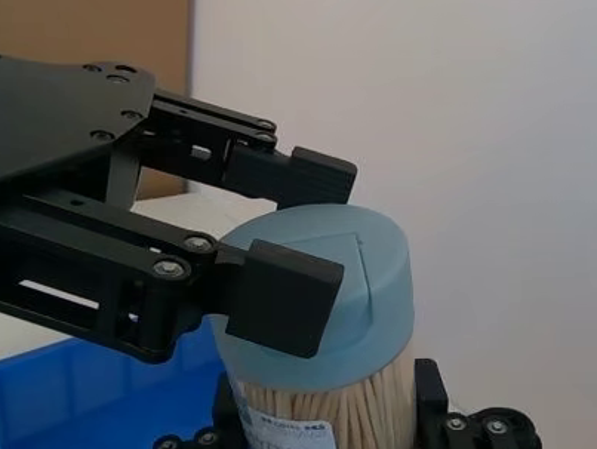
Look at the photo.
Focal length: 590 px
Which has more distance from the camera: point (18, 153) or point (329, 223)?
point (329, 223)
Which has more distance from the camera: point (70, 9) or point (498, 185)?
point (70, 9)
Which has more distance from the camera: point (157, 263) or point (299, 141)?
point (299, 141)
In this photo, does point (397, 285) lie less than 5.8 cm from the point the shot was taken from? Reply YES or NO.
NO
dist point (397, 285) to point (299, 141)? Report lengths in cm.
about 53.4 cm
